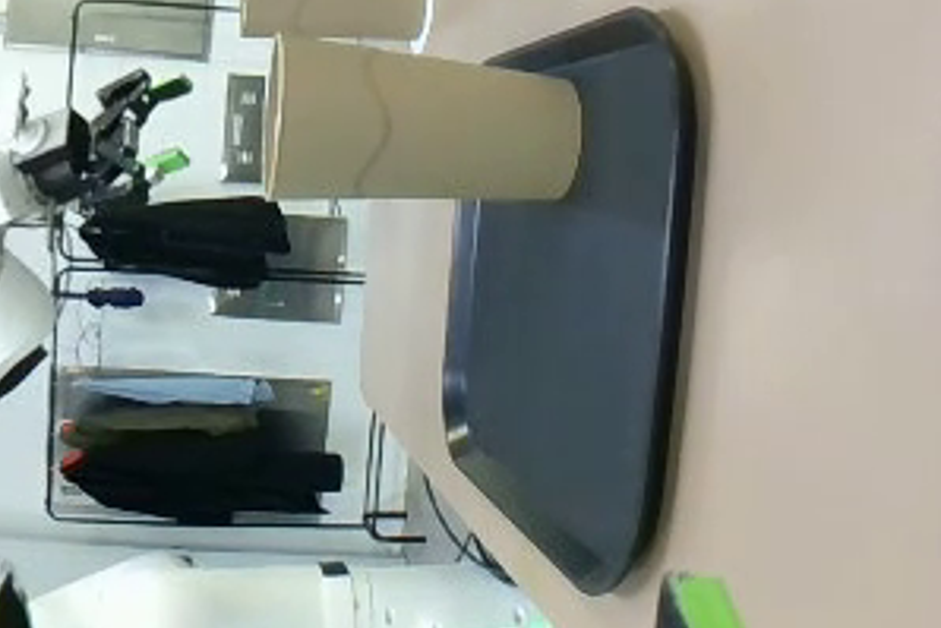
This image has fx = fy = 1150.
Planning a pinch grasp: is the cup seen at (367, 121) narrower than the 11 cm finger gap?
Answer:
Yes.
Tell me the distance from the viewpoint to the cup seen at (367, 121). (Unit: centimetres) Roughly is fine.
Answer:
55 cm from the camera.
